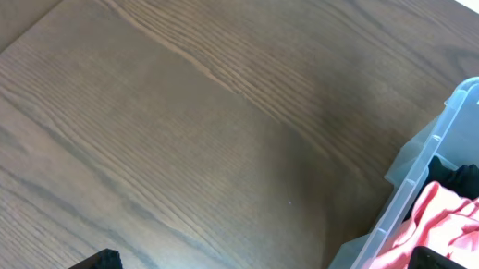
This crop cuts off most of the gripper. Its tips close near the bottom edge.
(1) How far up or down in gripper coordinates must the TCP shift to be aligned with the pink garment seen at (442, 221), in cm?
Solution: Go 8.8cm down.
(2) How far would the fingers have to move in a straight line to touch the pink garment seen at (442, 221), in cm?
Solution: Distance is 22.5cm.
